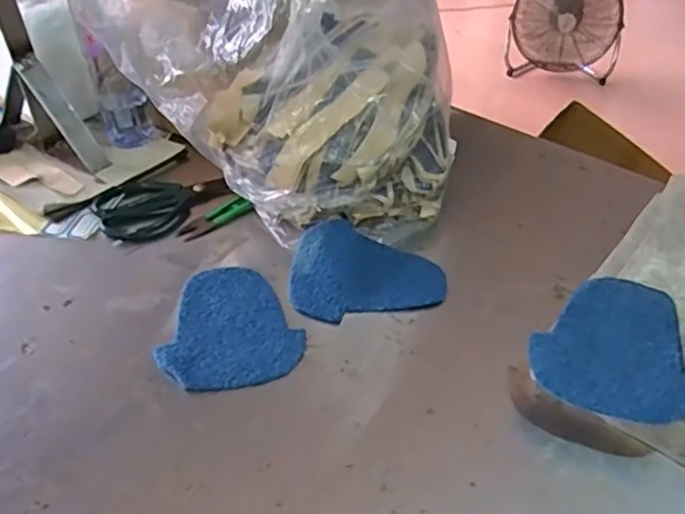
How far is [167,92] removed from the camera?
0.663 m

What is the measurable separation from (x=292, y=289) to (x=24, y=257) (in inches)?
12.02

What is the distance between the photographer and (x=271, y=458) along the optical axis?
49.7cm

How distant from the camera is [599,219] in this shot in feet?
2.434

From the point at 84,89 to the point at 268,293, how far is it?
48.8cm

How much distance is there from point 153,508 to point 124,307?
0.763ft

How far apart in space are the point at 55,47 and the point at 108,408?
565 millimetres

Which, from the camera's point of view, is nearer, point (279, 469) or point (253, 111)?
point (279, 469)

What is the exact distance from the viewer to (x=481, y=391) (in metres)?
0.544

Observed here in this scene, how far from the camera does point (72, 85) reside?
0.923 metres

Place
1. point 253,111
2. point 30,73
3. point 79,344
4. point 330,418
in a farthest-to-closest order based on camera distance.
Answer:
point 30,73
point 253,111
point 79,344
point 330,418

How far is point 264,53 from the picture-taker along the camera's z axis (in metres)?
0.725

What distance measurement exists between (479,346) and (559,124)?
160.7 centimetres

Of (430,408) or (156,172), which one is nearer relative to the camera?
(430,408)

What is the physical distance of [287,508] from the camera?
18.26 inches

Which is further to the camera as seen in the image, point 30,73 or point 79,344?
point 30,73

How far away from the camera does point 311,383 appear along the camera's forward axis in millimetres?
553

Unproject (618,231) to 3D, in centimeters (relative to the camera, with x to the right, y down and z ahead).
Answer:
(31.1, -2.9, 72.1)

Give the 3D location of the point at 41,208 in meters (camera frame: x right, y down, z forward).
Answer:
(-0.350, -0.056, 0.768)

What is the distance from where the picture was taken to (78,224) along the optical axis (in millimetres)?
760

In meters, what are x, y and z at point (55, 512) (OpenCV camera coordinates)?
(-0.206, 0.184, 0.467)

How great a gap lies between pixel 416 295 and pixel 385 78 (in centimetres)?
24.3

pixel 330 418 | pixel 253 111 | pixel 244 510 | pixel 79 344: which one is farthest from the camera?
pixel 253 111
